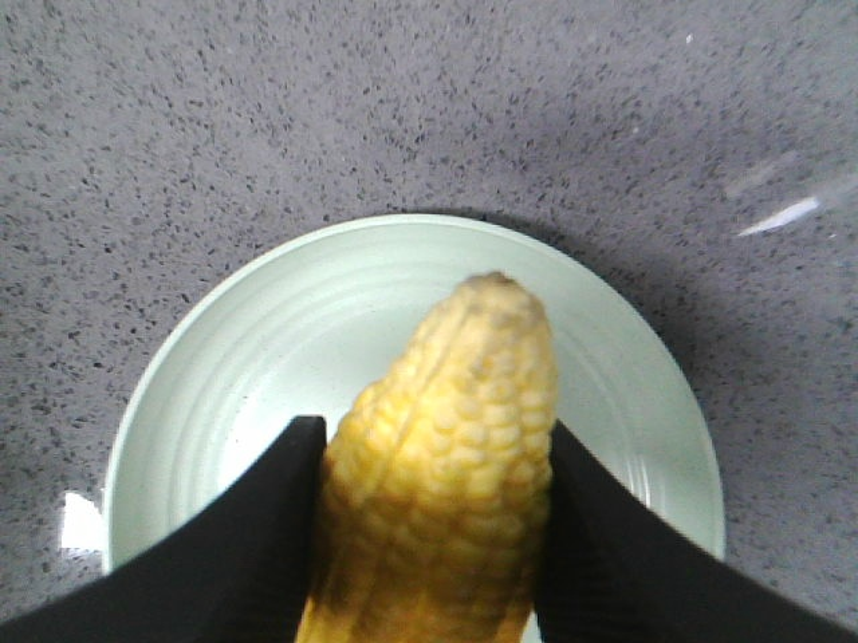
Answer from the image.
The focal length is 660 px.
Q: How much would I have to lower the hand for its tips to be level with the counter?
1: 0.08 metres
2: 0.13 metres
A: 2
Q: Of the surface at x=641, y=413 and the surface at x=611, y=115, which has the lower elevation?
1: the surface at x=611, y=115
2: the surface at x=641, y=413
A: 1
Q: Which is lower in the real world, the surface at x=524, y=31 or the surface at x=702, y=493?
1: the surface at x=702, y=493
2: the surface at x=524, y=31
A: 2
